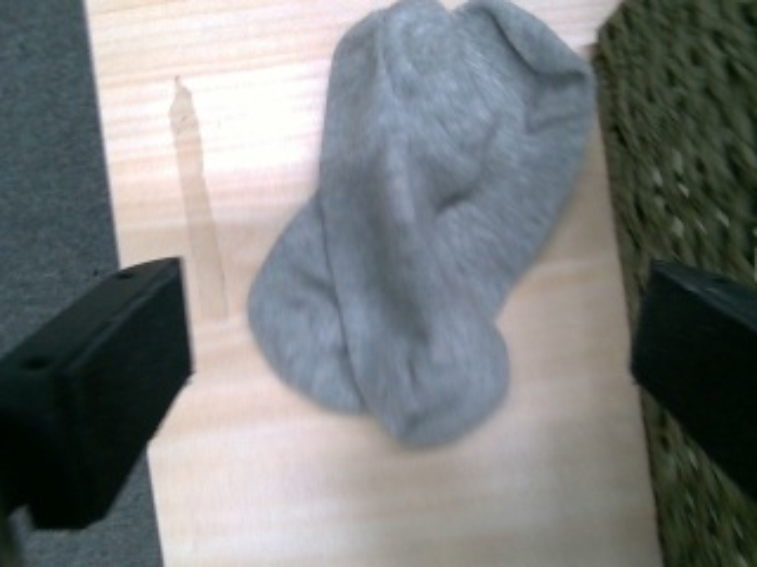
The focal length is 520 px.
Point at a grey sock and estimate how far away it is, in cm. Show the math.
Pixel: (457, 119)
Edge pixels: (320, 174), (537, 250)
Size in pixels = √((537 − 320)² + (250 − 174)²) = 230 px
Actual size ≈ 8.2 cm
Distance from the camera = focal length × actual size ÷ size in pixels = 520 × 8.2 ÷ 230 = 18.5 cm
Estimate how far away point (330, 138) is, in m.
0.184
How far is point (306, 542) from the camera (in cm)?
18.2
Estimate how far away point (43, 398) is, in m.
0.061
